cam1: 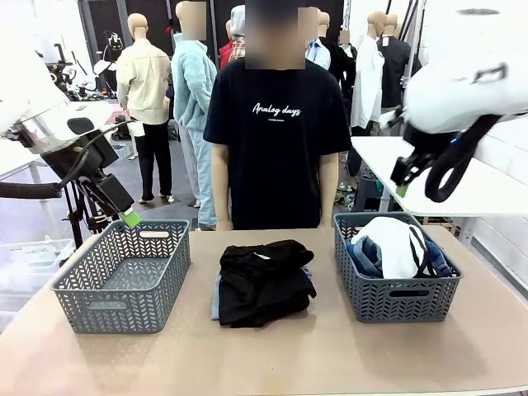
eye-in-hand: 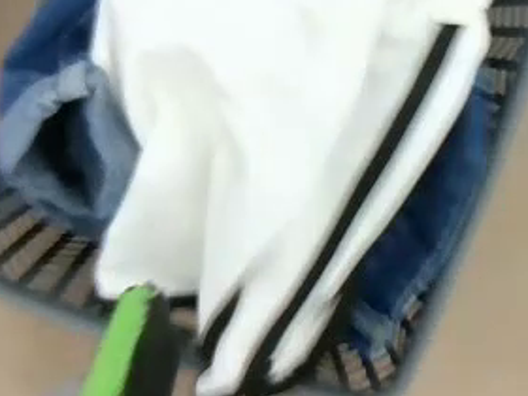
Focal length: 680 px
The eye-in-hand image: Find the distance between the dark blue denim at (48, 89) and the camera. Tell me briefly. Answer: Maybe 258 millimetres.
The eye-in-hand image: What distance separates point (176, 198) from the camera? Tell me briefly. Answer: Maybe 279 millimetres.
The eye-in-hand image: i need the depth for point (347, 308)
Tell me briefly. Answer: 324 millimetres.
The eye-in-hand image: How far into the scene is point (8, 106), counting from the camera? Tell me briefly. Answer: Depth: 273 millimetres.
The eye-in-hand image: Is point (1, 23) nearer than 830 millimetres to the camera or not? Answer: Yes.
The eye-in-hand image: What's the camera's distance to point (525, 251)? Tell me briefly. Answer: Close to 447 millimetres.
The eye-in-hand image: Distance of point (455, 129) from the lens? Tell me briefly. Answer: Its depth is about 303 millimetres.
